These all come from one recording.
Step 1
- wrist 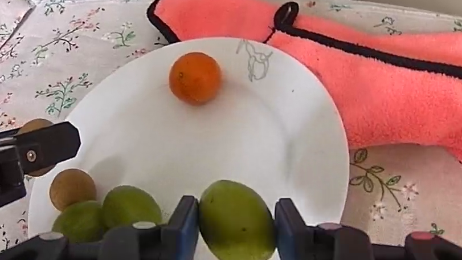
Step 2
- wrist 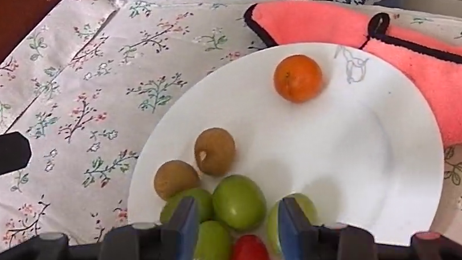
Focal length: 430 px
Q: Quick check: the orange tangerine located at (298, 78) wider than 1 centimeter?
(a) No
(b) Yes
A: b
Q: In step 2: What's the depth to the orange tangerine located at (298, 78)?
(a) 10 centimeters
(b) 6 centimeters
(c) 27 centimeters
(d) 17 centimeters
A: c
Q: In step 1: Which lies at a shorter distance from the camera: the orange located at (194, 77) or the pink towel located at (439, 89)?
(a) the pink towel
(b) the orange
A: a
